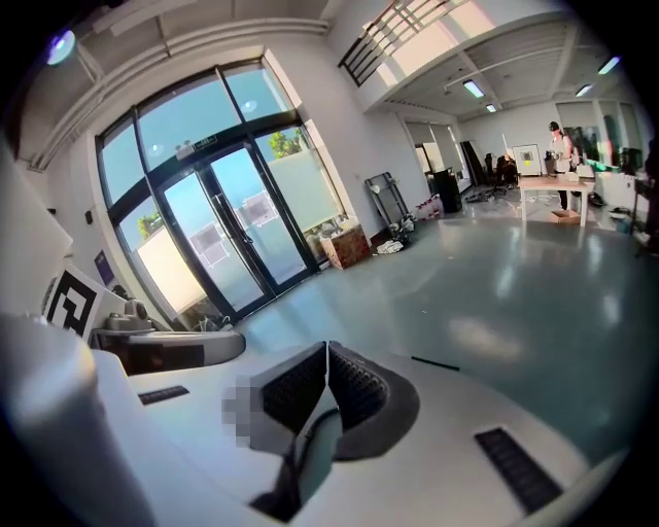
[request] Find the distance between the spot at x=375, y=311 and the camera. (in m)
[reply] Around 1.29 meters.
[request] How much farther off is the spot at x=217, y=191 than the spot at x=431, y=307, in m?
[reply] Around 0.81 meters.
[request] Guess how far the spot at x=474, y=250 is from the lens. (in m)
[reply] Around 1.29 meters.
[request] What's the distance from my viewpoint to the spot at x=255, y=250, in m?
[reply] Around 2.22 meters.
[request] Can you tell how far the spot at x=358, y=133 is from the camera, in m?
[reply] Around 2.22 meters.
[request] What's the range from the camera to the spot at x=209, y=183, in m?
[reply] Around 1.77 meters.
